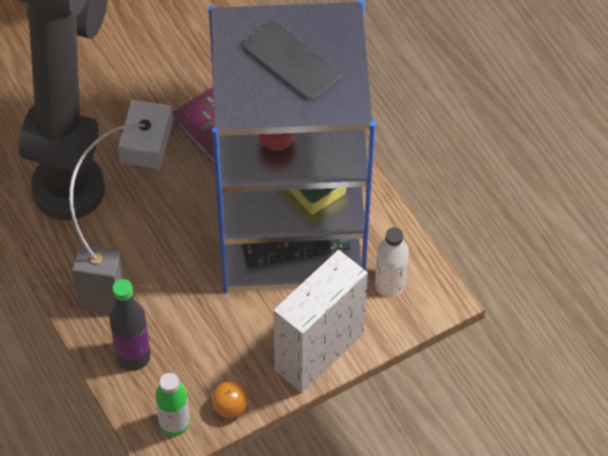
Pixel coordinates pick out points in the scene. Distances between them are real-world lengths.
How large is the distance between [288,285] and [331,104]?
1.584 feet

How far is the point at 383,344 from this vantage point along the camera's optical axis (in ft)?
10.15

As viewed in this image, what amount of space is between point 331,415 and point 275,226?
1042 millimetres

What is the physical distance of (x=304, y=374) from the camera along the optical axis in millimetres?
2995

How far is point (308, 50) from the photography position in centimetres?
281.0

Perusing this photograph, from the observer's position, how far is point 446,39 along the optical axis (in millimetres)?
4536

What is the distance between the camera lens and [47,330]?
4079 millimetres

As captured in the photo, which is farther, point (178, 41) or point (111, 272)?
point (178, 41)

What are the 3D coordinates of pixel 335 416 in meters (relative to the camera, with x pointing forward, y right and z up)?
(3.965, 0.070, -0.418)

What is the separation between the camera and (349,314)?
2.98 metres

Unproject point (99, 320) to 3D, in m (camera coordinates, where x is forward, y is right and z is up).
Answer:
(3.118, -0.357, -0.161)

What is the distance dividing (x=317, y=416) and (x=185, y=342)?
0.93 m

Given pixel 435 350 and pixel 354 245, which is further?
pixel 435 350

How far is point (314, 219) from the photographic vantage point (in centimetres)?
302.5

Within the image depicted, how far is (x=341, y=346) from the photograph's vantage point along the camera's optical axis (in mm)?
3053

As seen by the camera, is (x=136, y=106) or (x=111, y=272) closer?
(x=111, y=272)

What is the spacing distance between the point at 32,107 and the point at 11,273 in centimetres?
112.2

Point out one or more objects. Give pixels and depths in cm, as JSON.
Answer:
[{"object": "box", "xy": [319, 321], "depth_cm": 289.4}]
